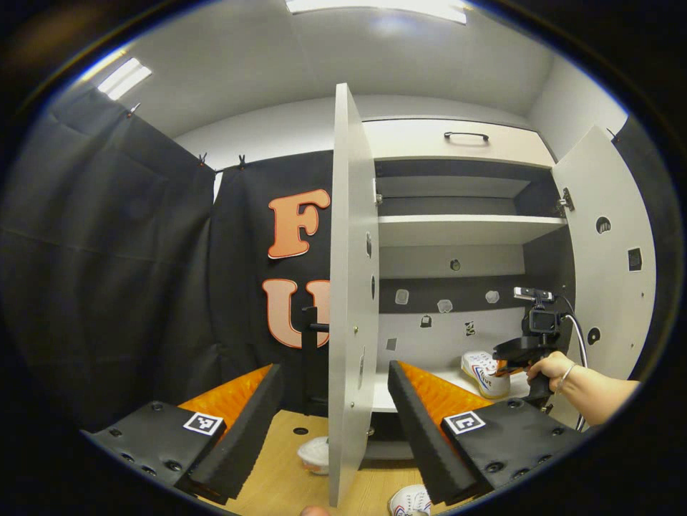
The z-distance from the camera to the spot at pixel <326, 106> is 1.875m.
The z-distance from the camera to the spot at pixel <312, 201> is 0.911m.
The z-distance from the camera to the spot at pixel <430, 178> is 0.550m.
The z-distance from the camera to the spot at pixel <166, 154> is 0.674m.
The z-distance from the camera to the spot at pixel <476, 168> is 0.460m.
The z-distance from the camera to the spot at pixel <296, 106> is 1.929m.
